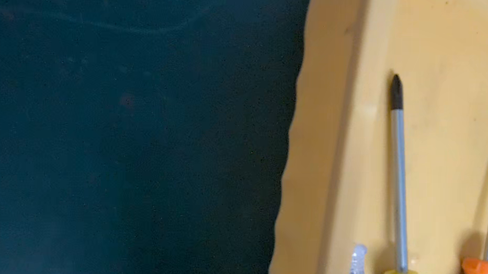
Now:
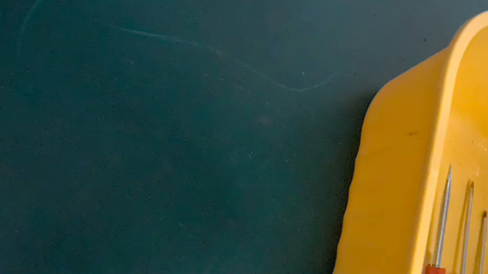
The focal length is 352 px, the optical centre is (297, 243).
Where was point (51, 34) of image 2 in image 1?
out of view
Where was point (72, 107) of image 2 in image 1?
out of view
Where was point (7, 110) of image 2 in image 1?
out of view
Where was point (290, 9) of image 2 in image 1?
out of view
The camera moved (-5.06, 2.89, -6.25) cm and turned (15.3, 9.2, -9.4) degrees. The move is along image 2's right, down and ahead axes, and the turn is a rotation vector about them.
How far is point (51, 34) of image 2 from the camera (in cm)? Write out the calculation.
Same point in image 1: out of view, so can't triangulate
Depth ≈ 12.2 cm
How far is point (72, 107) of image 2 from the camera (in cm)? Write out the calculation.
Same point in image 1: out of view, so can't triangulate
Depth ≈ 12.6 cm
